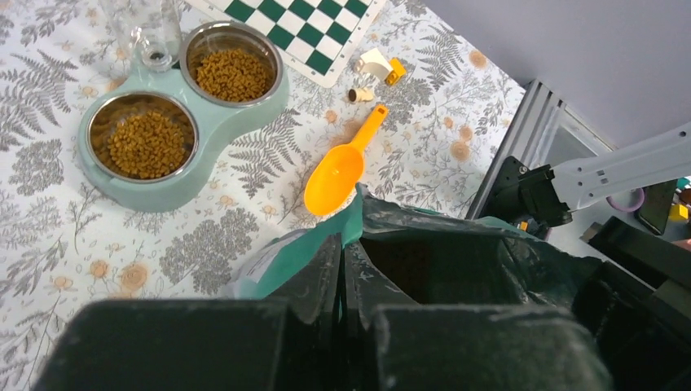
### Give the true size of the mint-green feeder along its longest axis.
11.6 in

### Estimate the distance that separates the mint-green feeder @ 212,120 and the yellow scoop @ 336,174.
7.0 in

### camera to the yellow scoop distance pls
19.6 in

